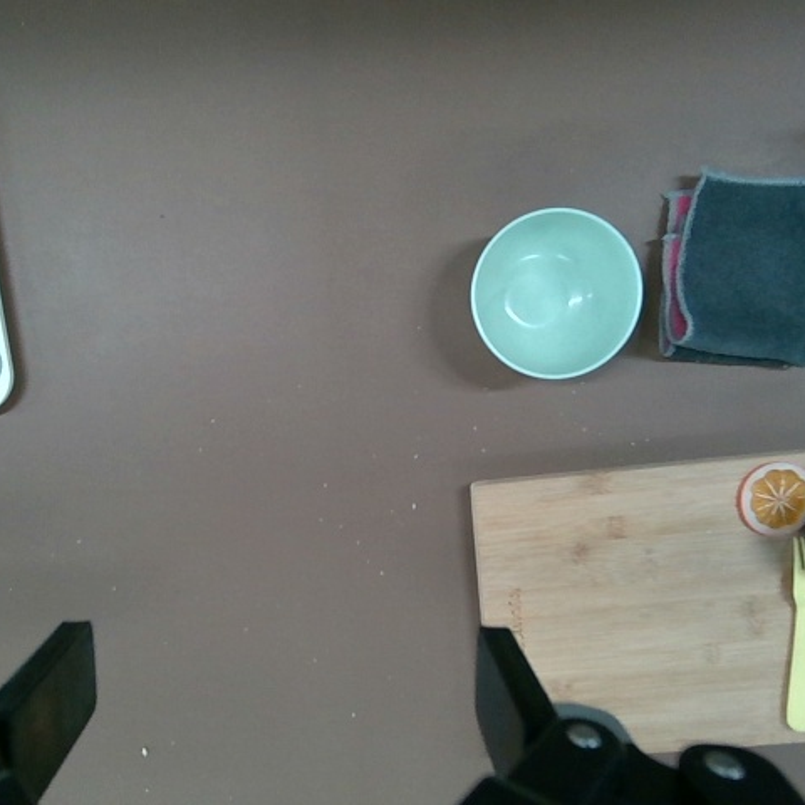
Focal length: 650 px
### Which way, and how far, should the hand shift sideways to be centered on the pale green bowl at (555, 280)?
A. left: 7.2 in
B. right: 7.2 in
B. right: 7.2 in

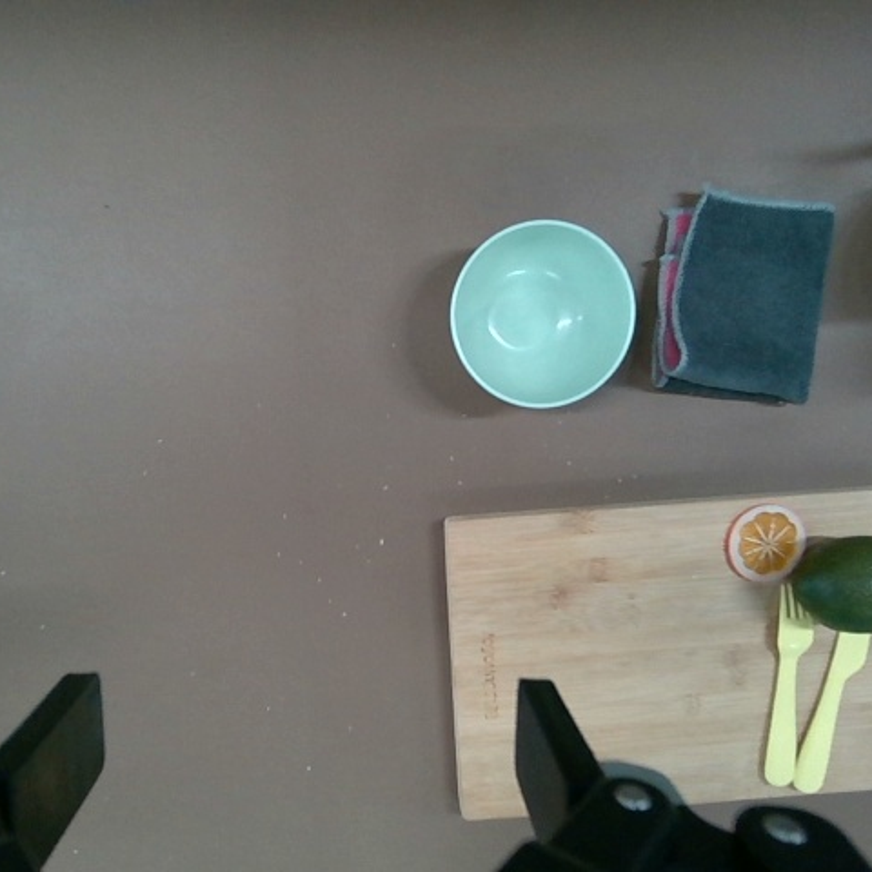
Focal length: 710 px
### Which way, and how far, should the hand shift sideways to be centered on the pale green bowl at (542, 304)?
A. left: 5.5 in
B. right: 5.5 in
B. right: 5.5 in

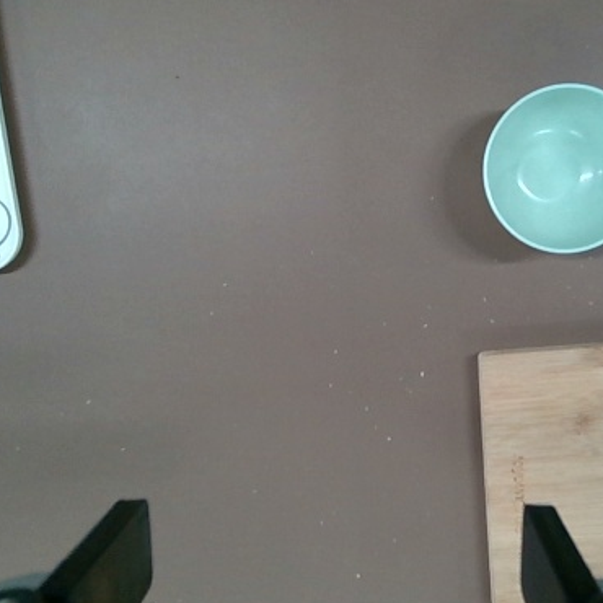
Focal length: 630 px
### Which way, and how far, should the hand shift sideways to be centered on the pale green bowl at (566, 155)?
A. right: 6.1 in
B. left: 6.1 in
A. right: 6.1 in

